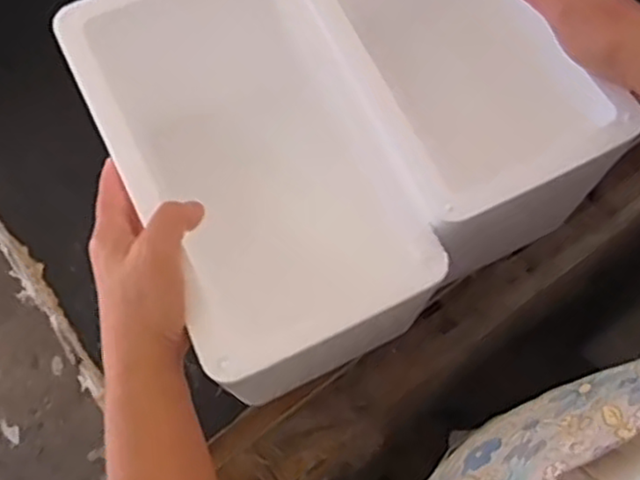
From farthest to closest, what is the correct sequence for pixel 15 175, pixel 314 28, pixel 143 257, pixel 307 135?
pixel 15 175, pixel 307 135, pixel 314 28, pixel 143 257

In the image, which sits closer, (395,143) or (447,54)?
(395,143)

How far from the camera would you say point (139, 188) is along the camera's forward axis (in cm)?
44.9

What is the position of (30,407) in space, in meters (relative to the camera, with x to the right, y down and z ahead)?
(-0.559, 0.324, 1.392)

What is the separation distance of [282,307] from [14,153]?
0.983ft

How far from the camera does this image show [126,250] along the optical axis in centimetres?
42.3

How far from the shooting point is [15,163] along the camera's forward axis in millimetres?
654

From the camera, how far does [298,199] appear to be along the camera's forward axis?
575 millimetres

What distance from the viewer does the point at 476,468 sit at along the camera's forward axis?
14.24 inches

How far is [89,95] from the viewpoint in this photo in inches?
18.44

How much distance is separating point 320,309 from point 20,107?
0.363 meters

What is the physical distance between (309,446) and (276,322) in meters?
0.192

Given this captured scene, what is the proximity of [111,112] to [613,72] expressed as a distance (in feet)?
1.087

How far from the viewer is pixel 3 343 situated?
140.8 cm

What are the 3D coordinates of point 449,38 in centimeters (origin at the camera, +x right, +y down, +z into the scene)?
(11.3, -17.5, 59.5)

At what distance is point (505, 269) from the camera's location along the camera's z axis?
0.742 m

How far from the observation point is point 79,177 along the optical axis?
651mm

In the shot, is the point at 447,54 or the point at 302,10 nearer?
the point at 302,10

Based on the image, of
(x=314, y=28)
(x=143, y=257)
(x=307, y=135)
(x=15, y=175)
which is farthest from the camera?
(x=15, y=175)

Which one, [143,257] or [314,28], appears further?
[314,28]

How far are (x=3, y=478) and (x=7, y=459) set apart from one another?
0.034 m

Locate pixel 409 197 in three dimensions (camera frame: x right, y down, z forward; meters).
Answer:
(0.058, -0.028, 0.450)
